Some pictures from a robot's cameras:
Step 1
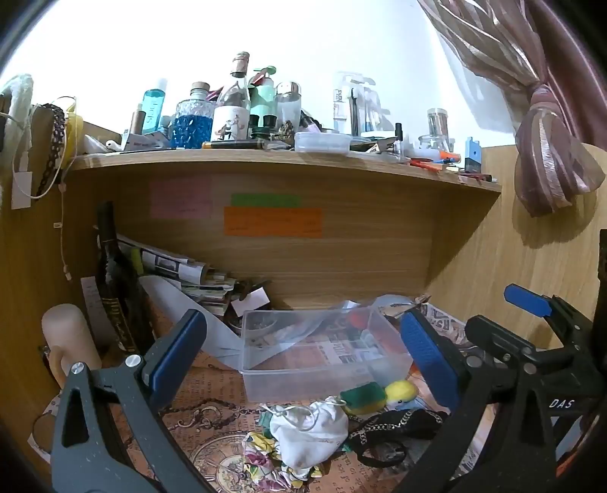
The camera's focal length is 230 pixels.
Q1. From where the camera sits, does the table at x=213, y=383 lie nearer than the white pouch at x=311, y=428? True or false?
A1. False.

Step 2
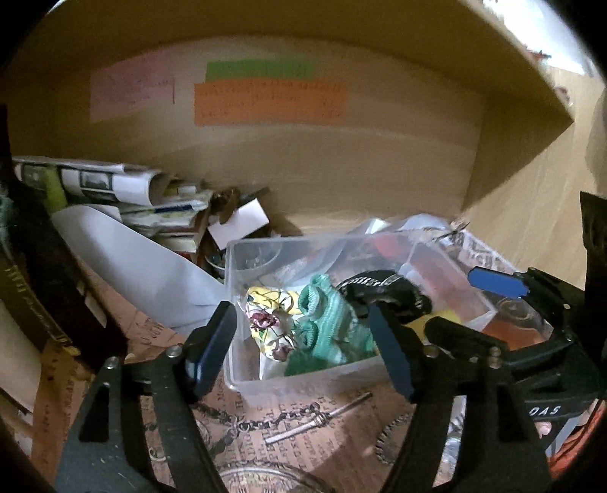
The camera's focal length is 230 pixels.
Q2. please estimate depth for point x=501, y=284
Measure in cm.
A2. 13.9

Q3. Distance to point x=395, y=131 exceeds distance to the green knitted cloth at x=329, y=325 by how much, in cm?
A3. 15.9

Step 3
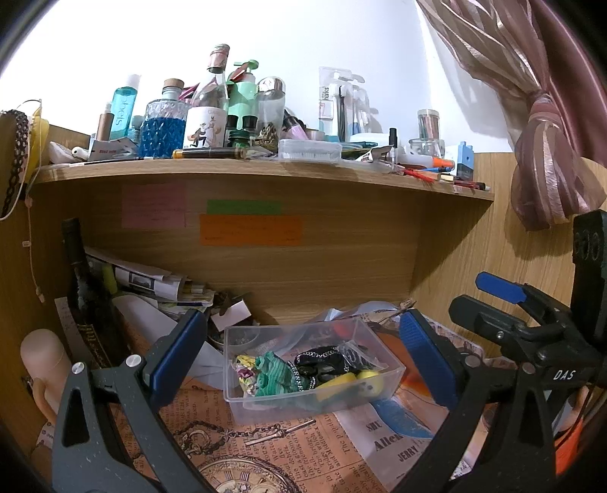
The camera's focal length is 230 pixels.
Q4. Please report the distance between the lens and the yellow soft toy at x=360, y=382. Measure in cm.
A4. 26.6

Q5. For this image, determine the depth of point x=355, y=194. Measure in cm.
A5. 48.1

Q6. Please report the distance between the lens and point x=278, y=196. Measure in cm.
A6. 44.2

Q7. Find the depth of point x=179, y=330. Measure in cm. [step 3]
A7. 8.1

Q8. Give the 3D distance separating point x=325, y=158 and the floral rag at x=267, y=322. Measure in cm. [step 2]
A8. 24.7

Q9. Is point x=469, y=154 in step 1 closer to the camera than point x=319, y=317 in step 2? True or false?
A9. False.

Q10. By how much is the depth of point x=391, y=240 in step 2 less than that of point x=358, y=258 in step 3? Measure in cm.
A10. 23.4

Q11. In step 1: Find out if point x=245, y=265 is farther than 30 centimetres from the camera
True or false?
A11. True.

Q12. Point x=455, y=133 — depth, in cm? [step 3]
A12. 43.6

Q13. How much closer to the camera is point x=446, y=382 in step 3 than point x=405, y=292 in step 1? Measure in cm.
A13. 51.9

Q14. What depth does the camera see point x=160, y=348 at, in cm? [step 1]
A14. 7.1

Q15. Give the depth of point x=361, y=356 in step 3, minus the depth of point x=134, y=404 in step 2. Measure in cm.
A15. 26.6

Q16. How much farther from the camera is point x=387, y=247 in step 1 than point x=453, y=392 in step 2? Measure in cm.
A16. 49.0

